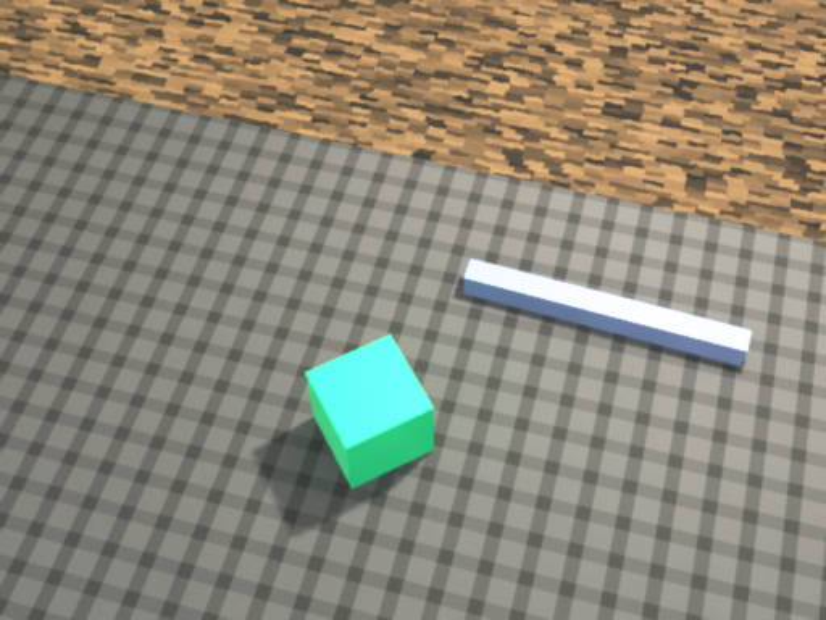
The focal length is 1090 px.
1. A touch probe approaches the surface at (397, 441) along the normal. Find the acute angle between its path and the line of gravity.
~90 deg.
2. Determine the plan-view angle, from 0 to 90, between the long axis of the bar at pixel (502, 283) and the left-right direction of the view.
~18 deg.
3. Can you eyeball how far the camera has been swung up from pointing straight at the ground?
~33 deg.
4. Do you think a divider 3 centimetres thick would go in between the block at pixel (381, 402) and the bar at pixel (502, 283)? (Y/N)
Y.
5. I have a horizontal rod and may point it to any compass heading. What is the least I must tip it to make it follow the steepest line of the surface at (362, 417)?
~0 deg.
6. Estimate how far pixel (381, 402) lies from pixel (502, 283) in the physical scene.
~10 centimetres.
